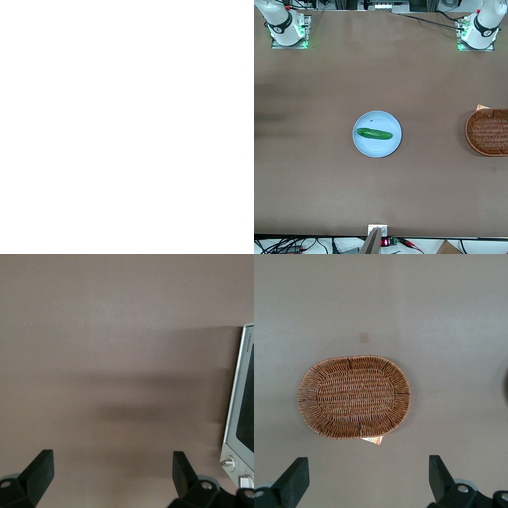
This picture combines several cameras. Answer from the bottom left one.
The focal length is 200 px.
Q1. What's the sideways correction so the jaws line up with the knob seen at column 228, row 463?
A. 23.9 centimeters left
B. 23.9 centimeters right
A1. B

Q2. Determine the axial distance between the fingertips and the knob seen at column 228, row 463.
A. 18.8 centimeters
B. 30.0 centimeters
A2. B

